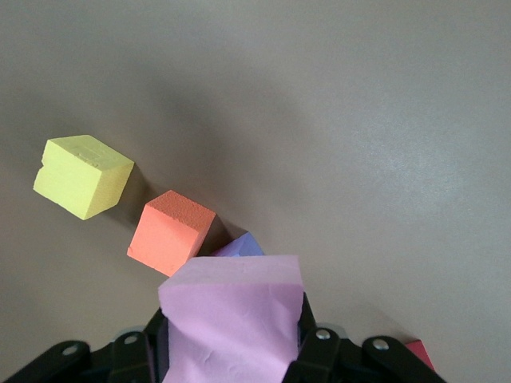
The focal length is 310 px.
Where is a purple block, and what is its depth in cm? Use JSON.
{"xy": [243, 246], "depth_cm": 31.6}
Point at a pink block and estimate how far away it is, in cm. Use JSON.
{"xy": [232, 326], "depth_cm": 13.0}
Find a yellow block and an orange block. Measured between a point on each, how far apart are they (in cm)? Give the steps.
Yellow block: at (82, 175), depth: about 29.8 cm
Orange block: at (170, 232), depth: about 29.9 cm
Offset in the image plane: about 10.2 cm
Depth offset = 29.9 - 29.8 = 0.1 cm
Straight-line distance = sqrt(offset in the image plane^2 + depth offset^2) = sqrt(10.2^2 + 0.1^2) = 10.2 cm
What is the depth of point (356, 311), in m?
0.351
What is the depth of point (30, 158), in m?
0.369
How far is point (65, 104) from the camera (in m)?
0.344
